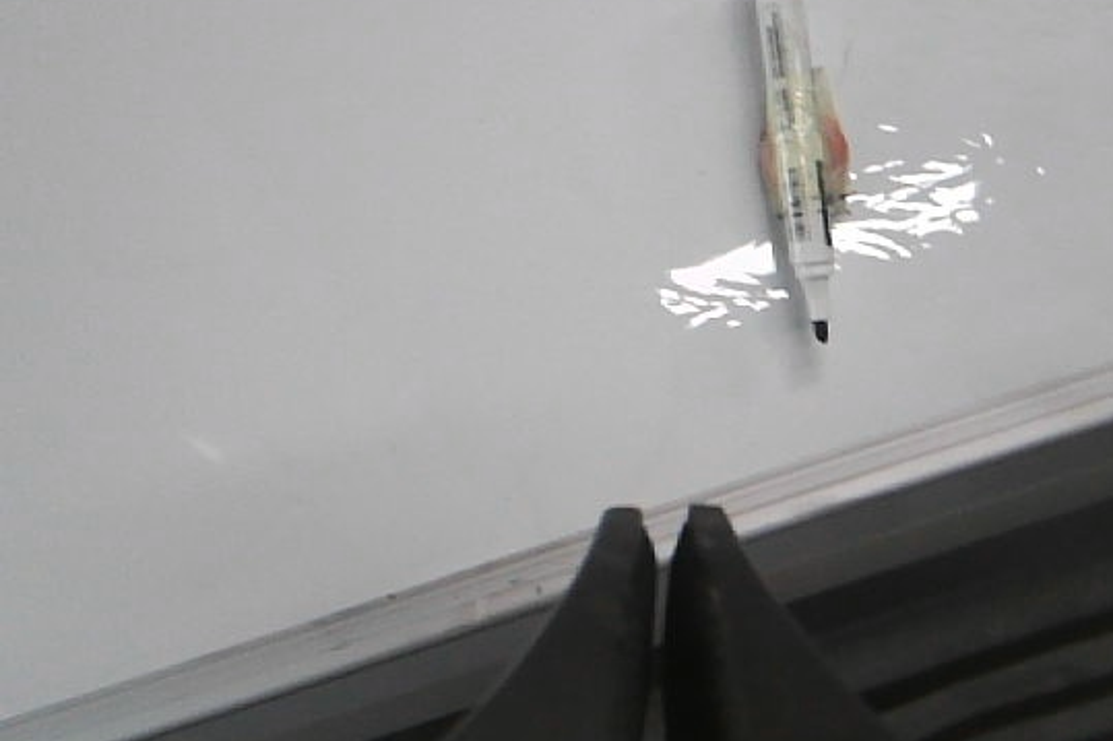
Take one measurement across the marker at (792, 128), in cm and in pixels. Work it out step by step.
True span ≈ 1.8 cm
Edge pixels: (766, 130), (820, 126)
Apparent span = sqrt((820 - 766)^2 + (130 - 126)^2) = 54 px
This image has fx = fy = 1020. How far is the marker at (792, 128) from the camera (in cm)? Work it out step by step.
Distance from the camera = focal length * true span / apparent span = 1020 * 1.8 / 54 = 34.0 cm
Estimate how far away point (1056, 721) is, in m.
0.46
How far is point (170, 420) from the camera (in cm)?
33.9
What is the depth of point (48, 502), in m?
0.34
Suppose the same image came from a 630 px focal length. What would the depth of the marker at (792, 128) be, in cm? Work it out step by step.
Distance from the camera = focal length * true span / apparent span = 630 * 1.8 / 54 = 21.0 cm
